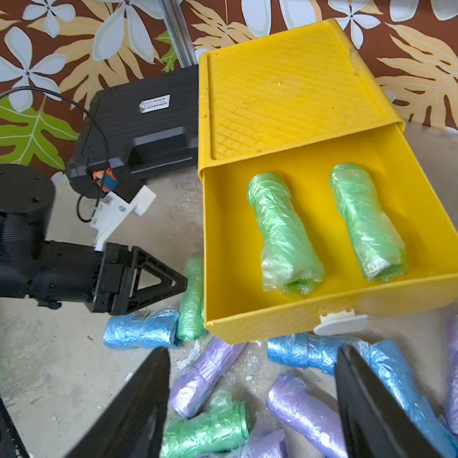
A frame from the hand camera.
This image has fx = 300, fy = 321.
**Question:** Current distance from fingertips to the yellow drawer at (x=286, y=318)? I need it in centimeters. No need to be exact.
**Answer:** about 12 cm

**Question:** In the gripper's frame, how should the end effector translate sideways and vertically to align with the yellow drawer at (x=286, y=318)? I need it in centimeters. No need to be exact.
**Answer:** 2 cm to the right and 8 cm down

